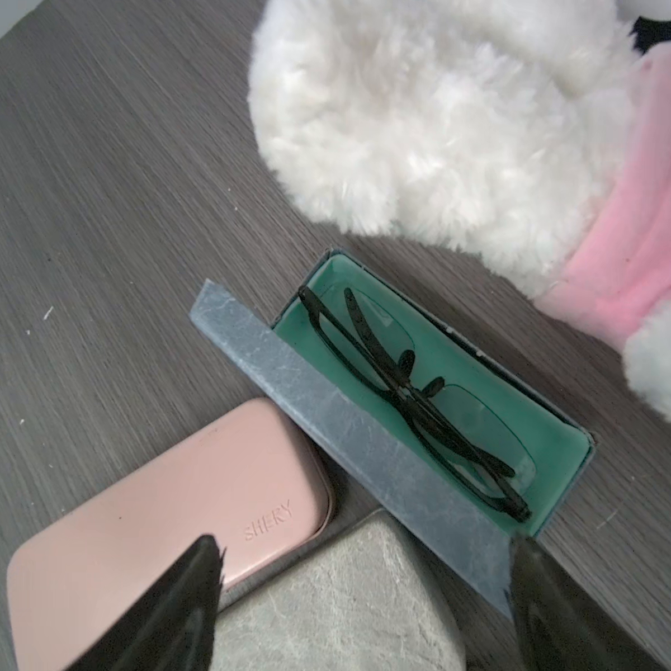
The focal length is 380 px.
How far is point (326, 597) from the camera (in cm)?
15.9
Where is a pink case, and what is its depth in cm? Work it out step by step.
Pixel: (236, 485)
Endpoints: (11, 626), (312, 451)
Span in pixels = √((312 − 11)² + (626 − 451)²) = 348 px
Physical span ≈ 16.5 cm
Distance from the camera = focal length × physical span ÷ span in pixels = 380 × 16.5 ÷ 348 = 18.0 cm
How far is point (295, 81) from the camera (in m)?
0.10
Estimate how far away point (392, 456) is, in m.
0.12
